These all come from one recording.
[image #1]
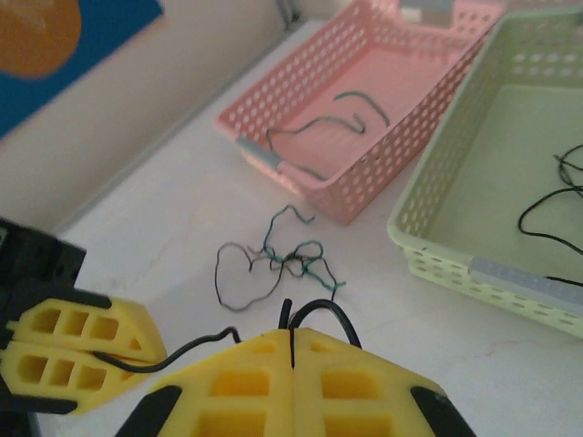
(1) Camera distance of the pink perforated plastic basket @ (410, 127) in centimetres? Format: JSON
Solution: {"value_cm": 35.6}
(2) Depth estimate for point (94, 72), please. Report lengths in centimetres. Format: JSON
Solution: {"value_cm": 58.1}
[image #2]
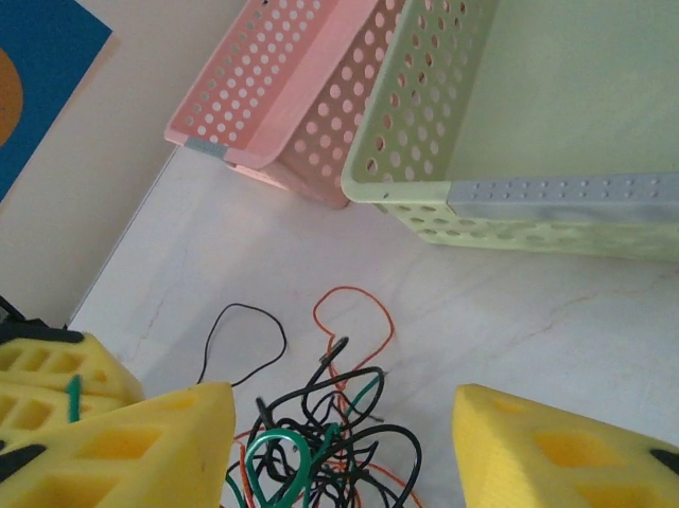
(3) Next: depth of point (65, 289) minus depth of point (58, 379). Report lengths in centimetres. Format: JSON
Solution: {"value_cm": 49.7}
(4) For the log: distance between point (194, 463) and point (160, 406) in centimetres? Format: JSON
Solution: {"value_cm": 1.3}
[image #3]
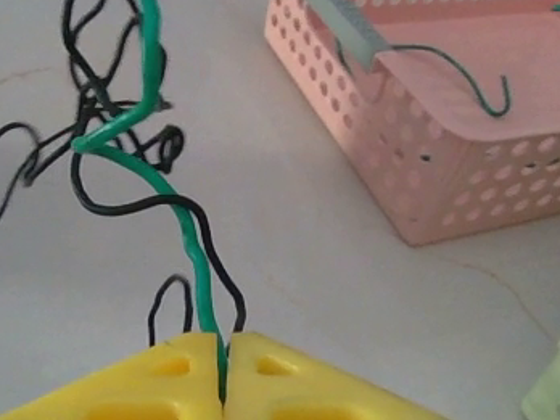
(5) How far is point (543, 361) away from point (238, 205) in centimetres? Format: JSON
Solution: {"value_cm": 15.3}
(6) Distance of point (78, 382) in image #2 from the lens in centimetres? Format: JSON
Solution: {"value_cm": 14.6}
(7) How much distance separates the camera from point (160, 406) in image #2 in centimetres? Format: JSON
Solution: {"value_cm": 7.8}
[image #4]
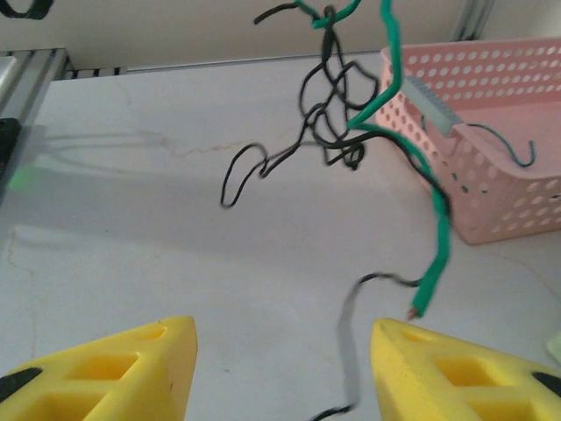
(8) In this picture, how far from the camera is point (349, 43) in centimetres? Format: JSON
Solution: {"value_cm": 63.5}
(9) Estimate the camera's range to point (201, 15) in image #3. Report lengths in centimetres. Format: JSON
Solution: {"value_cm": 43.7}
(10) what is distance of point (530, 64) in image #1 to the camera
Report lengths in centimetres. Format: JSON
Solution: {"value_cm": 37.9}
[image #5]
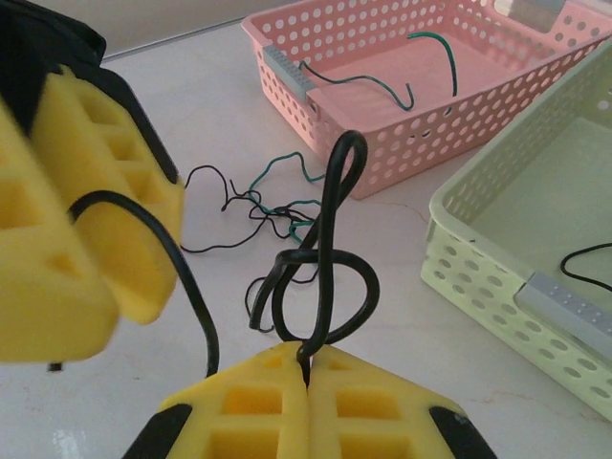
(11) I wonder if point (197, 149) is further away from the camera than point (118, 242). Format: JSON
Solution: {"value": true}
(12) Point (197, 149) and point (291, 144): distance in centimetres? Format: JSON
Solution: {"value_cm": 9.4}
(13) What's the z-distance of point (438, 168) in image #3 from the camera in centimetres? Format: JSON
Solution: {"value_cm": 28.4}
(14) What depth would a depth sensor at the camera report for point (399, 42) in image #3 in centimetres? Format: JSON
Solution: {"value_cm": 45.3}
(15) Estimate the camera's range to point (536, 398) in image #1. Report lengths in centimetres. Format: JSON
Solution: {"value_cm": 24.6}
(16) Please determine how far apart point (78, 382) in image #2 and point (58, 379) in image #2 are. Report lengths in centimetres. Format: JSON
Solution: {"value_cm": 0.9}
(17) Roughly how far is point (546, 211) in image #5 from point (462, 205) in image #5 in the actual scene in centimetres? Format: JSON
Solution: {"value_cm": 10.4}
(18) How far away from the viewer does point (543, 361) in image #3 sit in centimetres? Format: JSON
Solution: {"value_cm": 29.6}
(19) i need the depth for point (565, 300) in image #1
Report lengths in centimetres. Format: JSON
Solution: {"value_cm": 20.2}
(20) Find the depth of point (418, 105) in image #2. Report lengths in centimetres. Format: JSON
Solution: {"value_cm": 25.2}
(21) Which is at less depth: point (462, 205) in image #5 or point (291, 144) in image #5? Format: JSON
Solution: {"value": "point (462, 205) in image #5"}
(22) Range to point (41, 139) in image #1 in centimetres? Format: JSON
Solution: {"value_cm": 57.3}
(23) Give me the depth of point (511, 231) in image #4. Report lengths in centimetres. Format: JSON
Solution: {"value_cm": 27.3}
